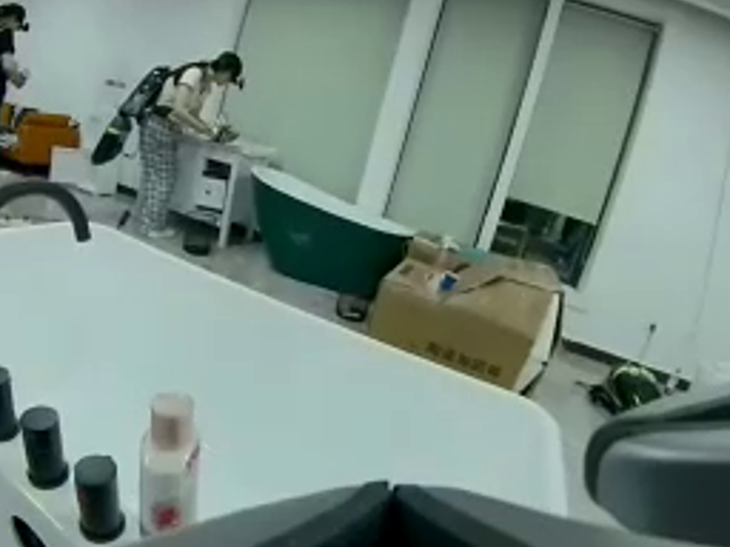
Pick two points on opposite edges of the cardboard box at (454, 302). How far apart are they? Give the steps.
Real size: about 84.5 cm
Edges: (383, 279), (557, 337)
Size in the image = sqrt((557 - 383)^2 + (337 - 279)^2) = 183 px
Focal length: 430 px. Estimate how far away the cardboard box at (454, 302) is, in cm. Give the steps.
Depth = focal length * real size / size in the image = 430 * 84.5 / 183 = 198.6 cm
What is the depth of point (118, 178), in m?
4.169
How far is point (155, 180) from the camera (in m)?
3.066
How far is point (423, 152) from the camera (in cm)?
347.7
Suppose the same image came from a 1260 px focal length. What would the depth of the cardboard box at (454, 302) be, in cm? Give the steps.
Depth = focal length * real size / size in the image = 1260 * 84.5 / 183 = 581.8 cm
